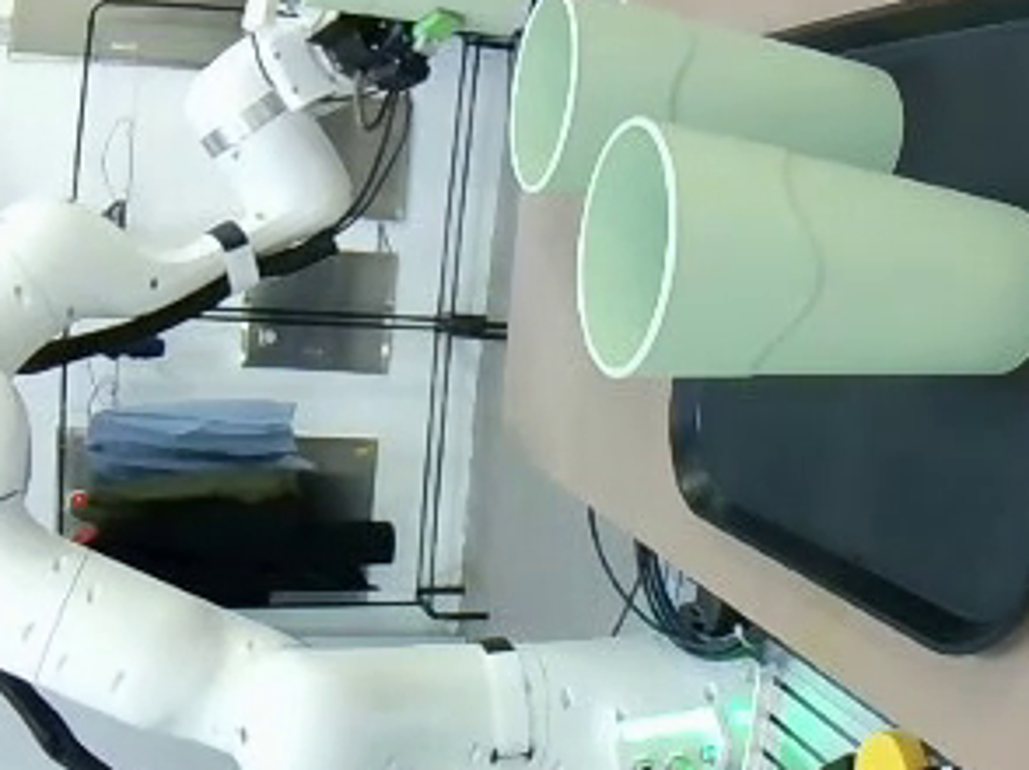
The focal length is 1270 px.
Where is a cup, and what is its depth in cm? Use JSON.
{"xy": [600, 64], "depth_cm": 47.1}
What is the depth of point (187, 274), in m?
1.017
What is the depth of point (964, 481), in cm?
49.5
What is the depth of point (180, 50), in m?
3.900
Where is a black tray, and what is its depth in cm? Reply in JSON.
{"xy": [904, 491], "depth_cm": 53.6}
